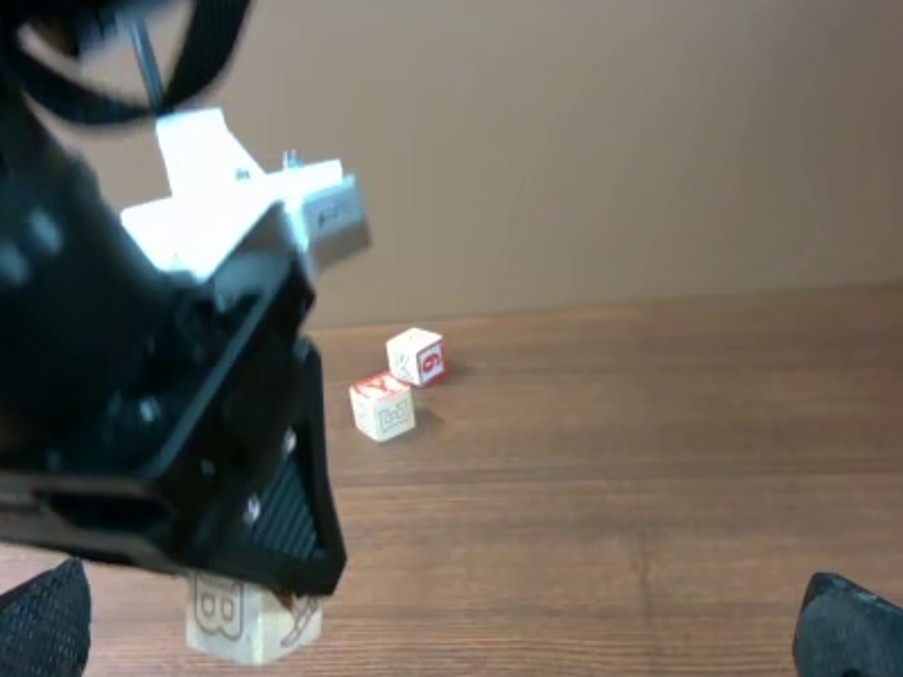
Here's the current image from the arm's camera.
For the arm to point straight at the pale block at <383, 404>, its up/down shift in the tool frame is 0.160 metres down.
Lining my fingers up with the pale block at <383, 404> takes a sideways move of 0.040 metres to the left.
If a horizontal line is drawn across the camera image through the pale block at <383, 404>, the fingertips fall below it.
